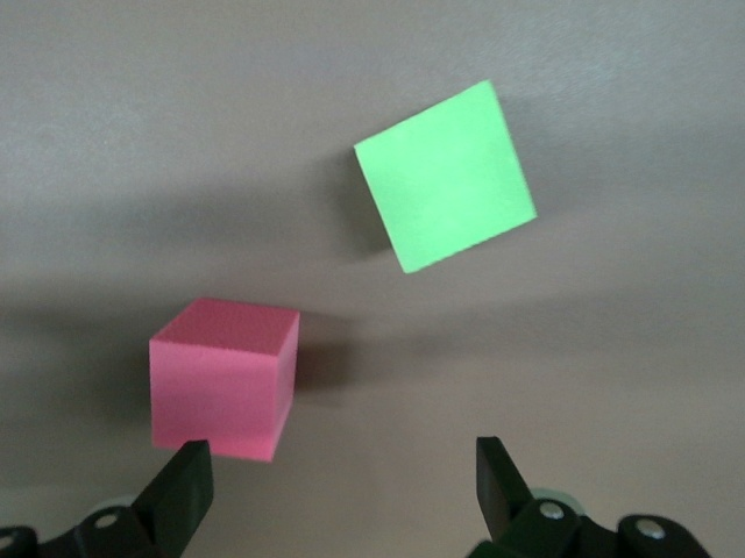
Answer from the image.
Prompt: Once the picture is given a quarter turn to the right, is the pink block near x=224, y=359 positioned lower or higher than the green block near x=446, y=180?
Response: higher

Prompt: Starting at the green block near x=446, y=180 and applying the offset to the pink block near x=224, y=359 twice, on which side of the pink block near x=224, y=359 do you land, left or right?
Response: left

